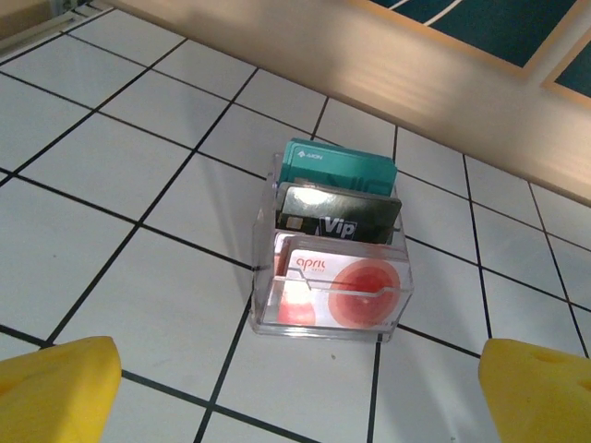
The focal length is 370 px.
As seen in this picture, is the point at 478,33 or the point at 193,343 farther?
the point at 478,33

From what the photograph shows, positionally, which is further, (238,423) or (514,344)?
(238,423)

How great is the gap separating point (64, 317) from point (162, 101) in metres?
0.243

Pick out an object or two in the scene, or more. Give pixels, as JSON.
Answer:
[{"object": "clear card box", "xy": [332, 300]}]

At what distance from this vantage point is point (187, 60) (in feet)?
1.447

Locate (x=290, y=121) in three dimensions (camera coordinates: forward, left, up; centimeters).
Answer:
(42.1, 0.4, 11.8)

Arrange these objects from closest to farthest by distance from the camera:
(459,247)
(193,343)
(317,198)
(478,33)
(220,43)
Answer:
(193,343) < (317,198) < (459,247) < (478,33) < (220,43)

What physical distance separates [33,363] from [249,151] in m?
0.307

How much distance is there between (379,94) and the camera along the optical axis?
506mm

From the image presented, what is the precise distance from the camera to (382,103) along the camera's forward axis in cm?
51.2

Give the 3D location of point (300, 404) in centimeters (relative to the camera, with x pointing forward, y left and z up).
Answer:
(22.5, -0.4, -11.2)

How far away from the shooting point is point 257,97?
434mm

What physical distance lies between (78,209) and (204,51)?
293 mm

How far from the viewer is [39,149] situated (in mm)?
290

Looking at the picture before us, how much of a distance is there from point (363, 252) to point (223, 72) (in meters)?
0.315

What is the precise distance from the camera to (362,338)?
267mm

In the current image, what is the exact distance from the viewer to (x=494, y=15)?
414 mm

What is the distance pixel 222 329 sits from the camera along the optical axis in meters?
0.242
